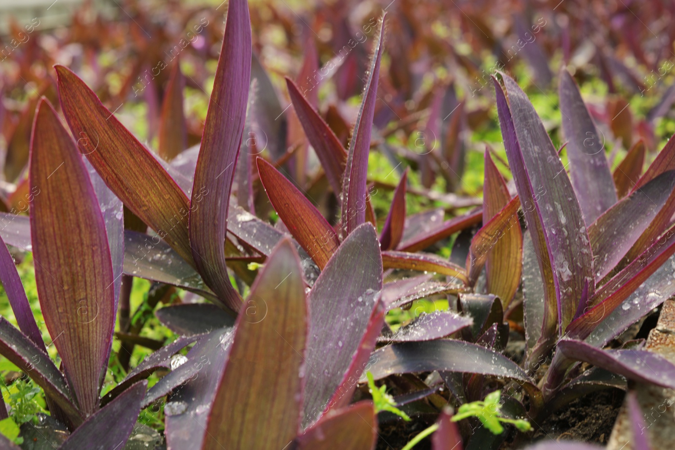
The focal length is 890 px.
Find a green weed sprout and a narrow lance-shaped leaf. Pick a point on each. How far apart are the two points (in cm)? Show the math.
Green weed sprout: pixel (490, 414), depth ≈ 31.0 cm
Narrow lance-shaped leaf: pixel (70, 257), depth ≈ 32.5 cm
Offset across the image ≈ 16.0 cm
Depth offset = 32.5 - 31.0 = 1.5 cm
Straight-line distance = sqrt(offset across the image^2 + depth offset^2) = sqrt(16.0^2 + 1.5^2) = 16.1 cm
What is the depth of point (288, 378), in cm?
28.5
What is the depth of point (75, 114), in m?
0.353
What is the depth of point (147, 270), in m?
0.390
